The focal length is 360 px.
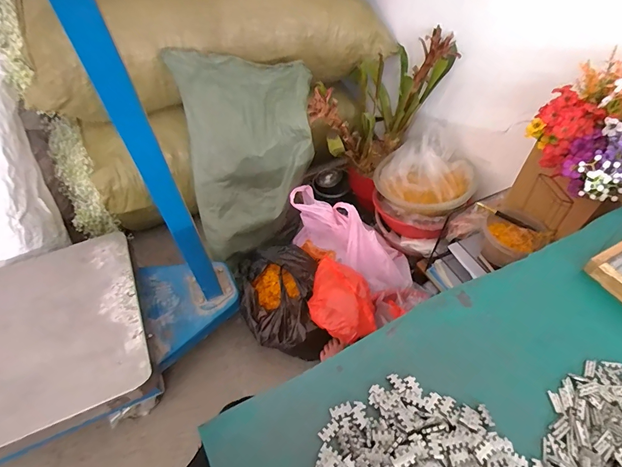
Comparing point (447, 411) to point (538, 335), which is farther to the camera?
point (538, 335)

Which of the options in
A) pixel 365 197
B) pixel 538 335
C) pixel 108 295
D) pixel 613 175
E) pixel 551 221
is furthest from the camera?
pixel 365 197

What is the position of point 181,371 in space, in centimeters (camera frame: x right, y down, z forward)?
(-40.0, 42.7, 111.7)

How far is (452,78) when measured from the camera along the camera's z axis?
1.073 metres

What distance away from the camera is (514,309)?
17.36 inches

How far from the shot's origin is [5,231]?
1.105 m

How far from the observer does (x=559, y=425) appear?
13.85 inches

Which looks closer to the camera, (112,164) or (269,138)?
(269,138)

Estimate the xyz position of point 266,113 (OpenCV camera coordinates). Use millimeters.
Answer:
(-123, -330, 1017)

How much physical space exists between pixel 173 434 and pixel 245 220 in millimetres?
633

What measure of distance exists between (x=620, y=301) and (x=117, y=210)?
132.2cm

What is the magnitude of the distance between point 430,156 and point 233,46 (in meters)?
0.662

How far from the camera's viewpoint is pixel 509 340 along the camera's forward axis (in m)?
0.416

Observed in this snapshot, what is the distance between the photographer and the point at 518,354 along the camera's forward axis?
1.330 feet

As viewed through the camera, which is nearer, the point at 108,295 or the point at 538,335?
the point at 538,335

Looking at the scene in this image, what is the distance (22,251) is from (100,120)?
45.7 cm

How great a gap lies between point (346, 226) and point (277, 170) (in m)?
0.258

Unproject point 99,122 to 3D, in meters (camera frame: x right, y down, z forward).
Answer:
(-0.668, -0.348, 1.178)

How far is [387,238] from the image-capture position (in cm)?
112.7

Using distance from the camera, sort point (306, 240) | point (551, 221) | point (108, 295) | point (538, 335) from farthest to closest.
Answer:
point (306, 240) > point (108, 295) > point (551, 221) > point (538, 335)

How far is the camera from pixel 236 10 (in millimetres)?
1049

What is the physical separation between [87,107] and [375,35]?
2.930ft

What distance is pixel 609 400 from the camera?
14.07 inches
